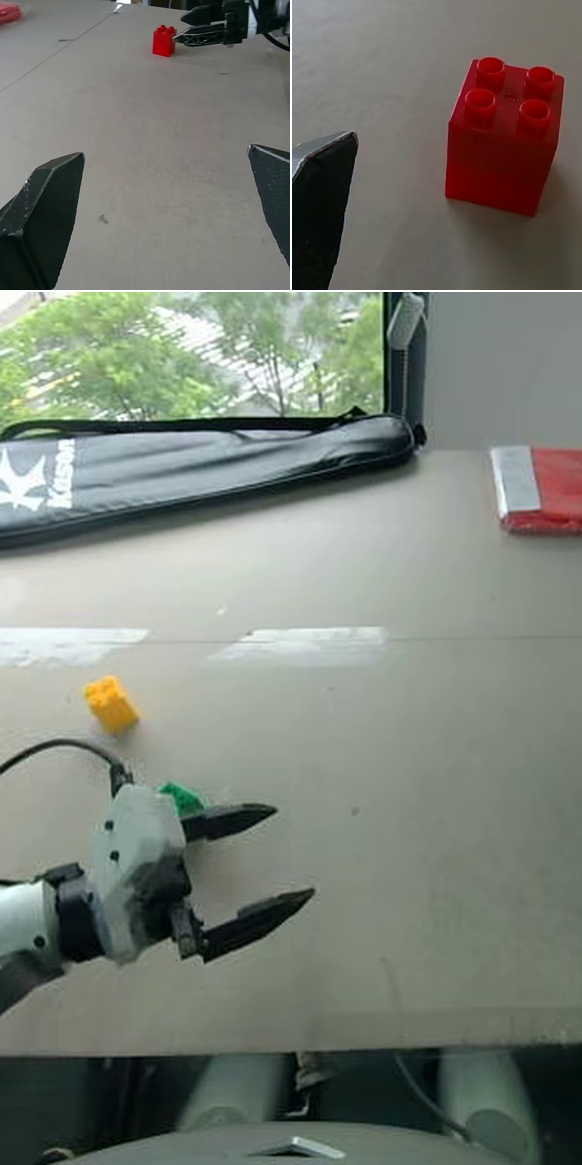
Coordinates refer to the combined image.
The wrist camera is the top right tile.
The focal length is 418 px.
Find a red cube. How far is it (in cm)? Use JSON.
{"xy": [504, 136], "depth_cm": 11.5}
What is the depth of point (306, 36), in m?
0.187
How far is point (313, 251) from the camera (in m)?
0.074
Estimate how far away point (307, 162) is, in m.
0.076
